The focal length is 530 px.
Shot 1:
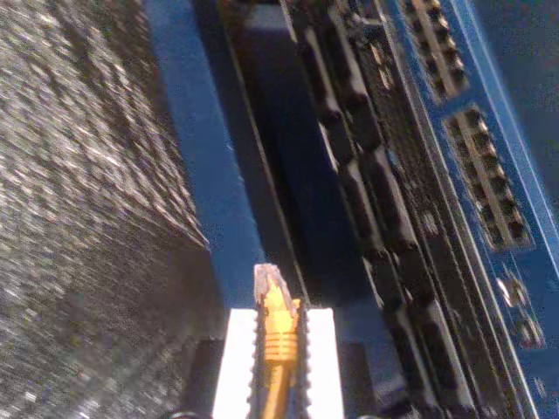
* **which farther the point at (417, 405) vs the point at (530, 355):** The point at (417, 405)
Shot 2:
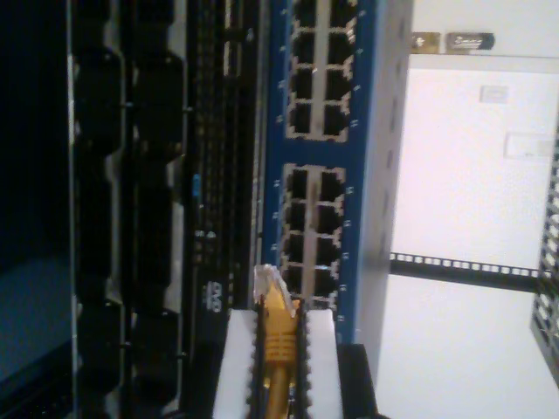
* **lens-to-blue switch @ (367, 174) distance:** 0.219 meters
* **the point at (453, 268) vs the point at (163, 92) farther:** The point at (453, 268)
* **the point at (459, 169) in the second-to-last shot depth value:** 0.331 meters
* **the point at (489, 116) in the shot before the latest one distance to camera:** 0.311 meters
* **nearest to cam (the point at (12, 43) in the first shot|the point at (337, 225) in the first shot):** The point at (12, 43) in the first shot
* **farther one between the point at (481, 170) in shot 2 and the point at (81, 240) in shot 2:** The point at (481, 170) in shot 2
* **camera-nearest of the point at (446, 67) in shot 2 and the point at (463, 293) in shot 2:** The point at (463, 293) in shot 2
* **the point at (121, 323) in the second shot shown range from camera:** 0.244 meters
